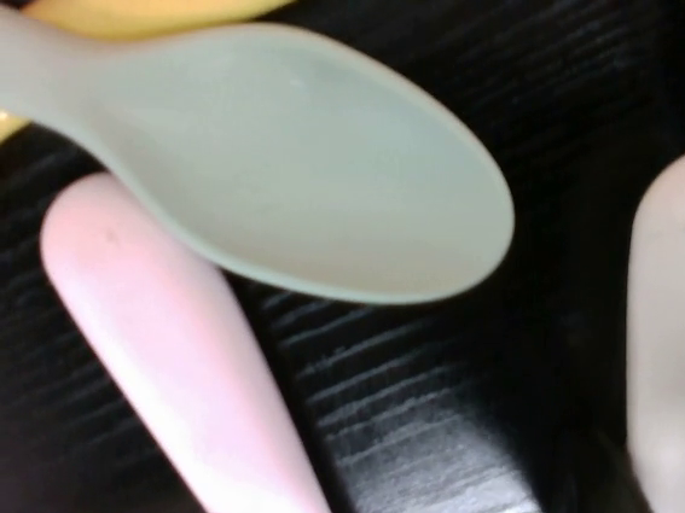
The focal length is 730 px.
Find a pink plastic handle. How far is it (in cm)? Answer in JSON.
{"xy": [181, 374], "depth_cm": 10.6}
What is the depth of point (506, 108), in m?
0.101
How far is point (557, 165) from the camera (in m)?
0.103
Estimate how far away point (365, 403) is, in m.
0.115
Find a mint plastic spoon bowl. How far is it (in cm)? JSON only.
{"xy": [326, 181], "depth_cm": 10.0}
